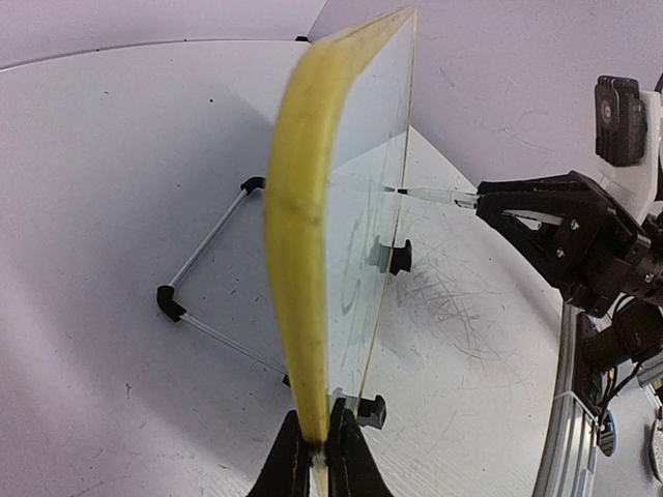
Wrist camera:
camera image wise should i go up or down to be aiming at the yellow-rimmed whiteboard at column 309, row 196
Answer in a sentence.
To point right at the yellow-rimmed whiteboard, the image-frame shift for the gripper is up.

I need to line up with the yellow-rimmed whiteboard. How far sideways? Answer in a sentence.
The horizontal offset in the image from the tool tip to the yellow-rimmed whiteboard is 0.2 cm left.

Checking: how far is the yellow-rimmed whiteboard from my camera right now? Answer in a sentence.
The depth of the yellow-rimmed whiteboard is 4.1 cm.

